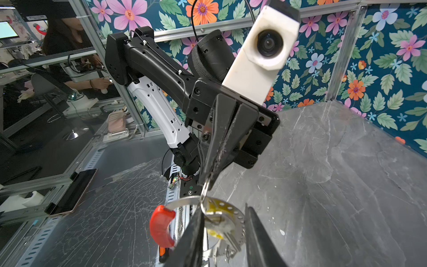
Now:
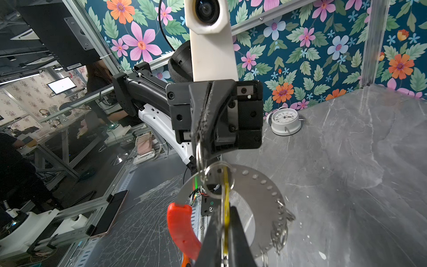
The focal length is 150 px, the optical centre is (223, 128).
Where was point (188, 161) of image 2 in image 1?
[175, 146]
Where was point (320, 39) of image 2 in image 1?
[302, 52]
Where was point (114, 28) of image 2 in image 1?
out of view
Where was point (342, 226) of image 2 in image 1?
[298, 210]
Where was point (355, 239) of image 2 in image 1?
[306, 220]
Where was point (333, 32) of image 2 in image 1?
[313, 49]
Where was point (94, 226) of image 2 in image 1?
[55, 204]
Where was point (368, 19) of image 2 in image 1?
[340, 44]
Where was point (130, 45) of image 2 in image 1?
[116, 12]
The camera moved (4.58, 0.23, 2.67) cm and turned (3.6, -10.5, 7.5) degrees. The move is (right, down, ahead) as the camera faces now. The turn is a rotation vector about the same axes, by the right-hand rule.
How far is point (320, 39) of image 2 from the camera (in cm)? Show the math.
In image 1: (302, 52)
Lens distortion: small, but non-square pixels can throw off triangulation
Estimated depth ≈ 62.3 cm
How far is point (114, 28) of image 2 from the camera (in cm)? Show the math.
In image 1: out of view, so can't triangulate
Estimated depth ≈ 54.8 cm
